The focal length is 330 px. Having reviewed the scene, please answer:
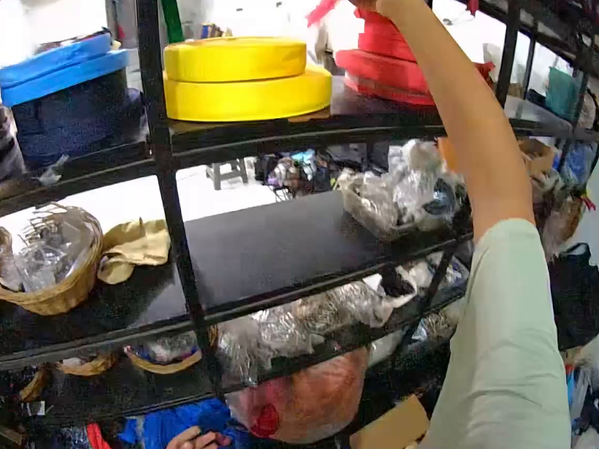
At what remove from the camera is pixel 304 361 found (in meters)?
0.702

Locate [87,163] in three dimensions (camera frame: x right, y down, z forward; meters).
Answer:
(-0.204, -0.063, 0.262)

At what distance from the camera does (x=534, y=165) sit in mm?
860

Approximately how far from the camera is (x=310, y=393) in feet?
2.359

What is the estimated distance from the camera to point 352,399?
2.610 feet

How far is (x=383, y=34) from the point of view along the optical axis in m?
0.438

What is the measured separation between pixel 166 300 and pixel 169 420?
1.185 ft

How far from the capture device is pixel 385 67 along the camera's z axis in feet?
1.450

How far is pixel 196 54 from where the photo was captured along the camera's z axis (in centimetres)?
30.7

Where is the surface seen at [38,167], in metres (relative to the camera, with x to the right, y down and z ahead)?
(-0.259, -0.063, 0.243)

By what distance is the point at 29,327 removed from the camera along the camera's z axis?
419 mm

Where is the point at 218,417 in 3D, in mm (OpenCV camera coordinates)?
(-178, 440, 627)

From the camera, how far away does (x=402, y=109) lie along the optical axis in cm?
46.1
